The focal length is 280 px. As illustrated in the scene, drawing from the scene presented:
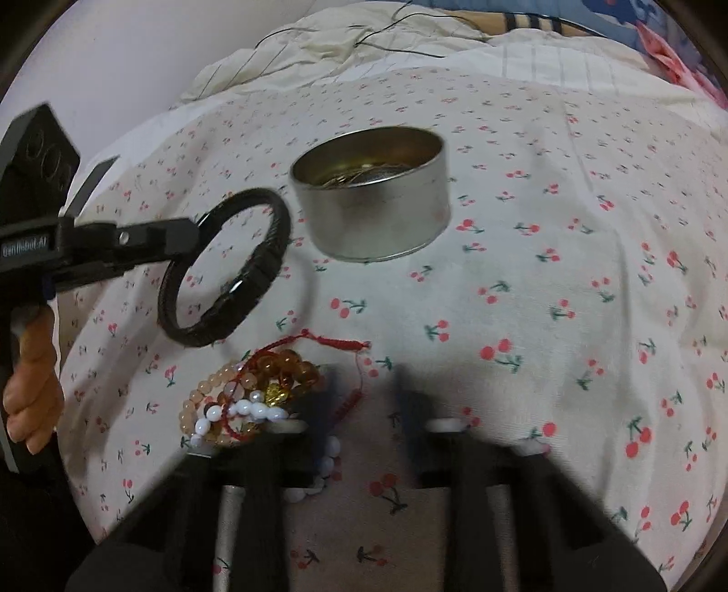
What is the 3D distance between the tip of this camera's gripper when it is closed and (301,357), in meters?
0.04

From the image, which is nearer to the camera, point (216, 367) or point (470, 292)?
point (470, 292)

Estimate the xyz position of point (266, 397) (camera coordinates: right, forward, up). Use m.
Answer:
(-0.049, 0.127, -0.045)

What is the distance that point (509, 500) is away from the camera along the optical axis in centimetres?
5.9

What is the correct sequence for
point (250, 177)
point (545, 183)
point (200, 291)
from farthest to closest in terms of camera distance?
point (250, 177)
point (200, 291)
point (545, 183)

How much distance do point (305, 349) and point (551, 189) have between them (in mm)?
184

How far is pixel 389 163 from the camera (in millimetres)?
191

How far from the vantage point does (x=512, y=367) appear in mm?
103

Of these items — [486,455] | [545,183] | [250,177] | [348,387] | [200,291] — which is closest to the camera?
[486,455]

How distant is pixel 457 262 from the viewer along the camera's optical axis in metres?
0.14

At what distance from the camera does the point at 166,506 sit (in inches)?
1.81

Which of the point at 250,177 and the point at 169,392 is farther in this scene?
the point at 250,177

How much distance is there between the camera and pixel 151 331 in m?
0.19

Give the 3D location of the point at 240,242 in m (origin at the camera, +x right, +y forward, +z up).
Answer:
(-0.102, 0.209, 0.051)

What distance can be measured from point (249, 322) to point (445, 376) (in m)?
0.12

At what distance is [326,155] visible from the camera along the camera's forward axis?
0.18 metres

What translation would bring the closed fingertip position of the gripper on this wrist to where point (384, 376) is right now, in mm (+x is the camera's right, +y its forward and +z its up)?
(8, -6, 5)

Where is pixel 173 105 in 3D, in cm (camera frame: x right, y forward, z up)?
(-50.9, 46.3, 52.9)

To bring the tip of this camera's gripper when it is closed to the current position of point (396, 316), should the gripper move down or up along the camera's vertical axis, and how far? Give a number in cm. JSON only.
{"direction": "up", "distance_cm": 3.1}

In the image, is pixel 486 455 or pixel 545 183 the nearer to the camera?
pixel 486 455

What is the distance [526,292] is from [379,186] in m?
0.08

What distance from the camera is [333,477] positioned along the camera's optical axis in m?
0.11

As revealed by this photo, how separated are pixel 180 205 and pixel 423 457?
421 millimetres

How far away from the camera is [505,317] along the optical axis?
0.11 m

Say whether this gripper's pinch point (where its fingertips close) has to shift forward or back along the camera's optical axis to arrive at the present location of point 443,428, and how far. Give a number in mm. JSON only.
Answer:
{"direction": "back", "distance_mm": 50}

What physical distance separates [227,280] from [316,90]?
19.34 inches

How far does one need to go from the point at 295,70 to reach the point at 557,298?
0.76 metres
